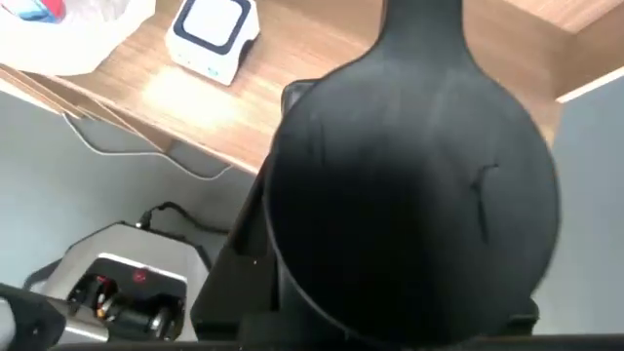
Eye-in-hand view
how far is it the spot at pixel <298, 31> to the spot at pixel <312, 37>
(Unit: cm) A rough figure will do. Leave out the unit. 2
The spot at pixel <95, 165> or the spot at pixel <315, 67>, which one's closer? spot at pixel <315, 67>
Less than 90 cm from the camera: is that where the spot at pixel <277, 59> is? Yes.
The spot at pixel <39, 157> is how far from the camera, in cm? A rough figure will do. Leave out the unit. 105
what is distance of the spot at pixel <71, 188> to the camera
(Unit: cm) A rough figure will do. Leave out the unit. 105
How far into the scene is the spot at pixel <298, 31>, counting from the camera, in cm? A rough figure will do. Leave out the unit. 51
